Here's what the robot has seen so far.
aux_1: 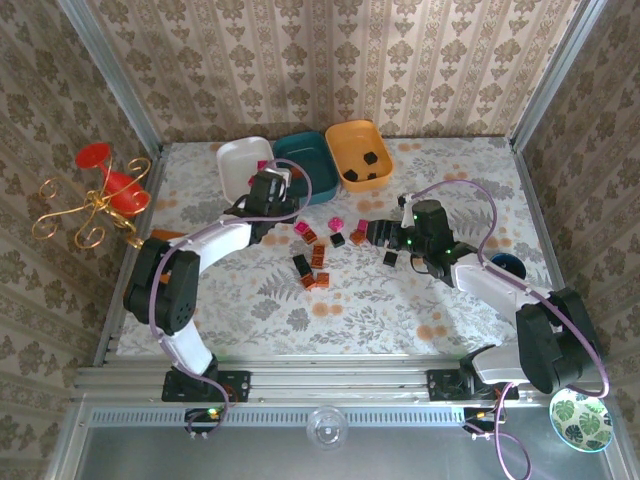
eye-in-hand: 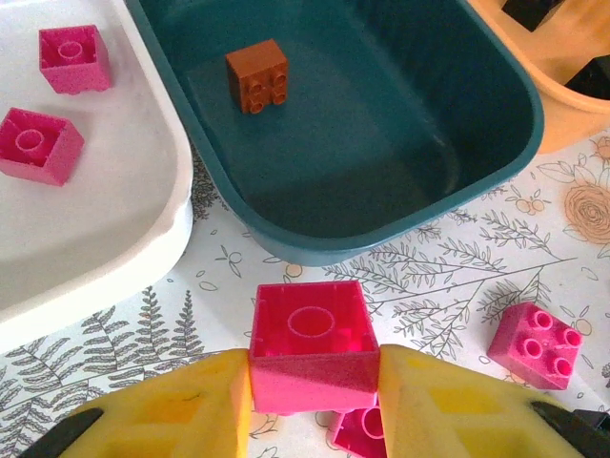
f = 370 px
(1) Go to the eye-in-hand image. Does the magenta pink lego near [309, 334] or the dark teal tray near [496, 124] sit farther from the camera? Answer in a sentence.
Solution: Between the magenta pink lego near [309, 334] and the dark teal tray near [496, 124], the more distant from the lens is the dark teal tray.
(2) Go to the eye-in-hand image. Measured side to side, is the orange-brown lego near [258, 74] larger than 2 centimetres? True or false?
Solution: True
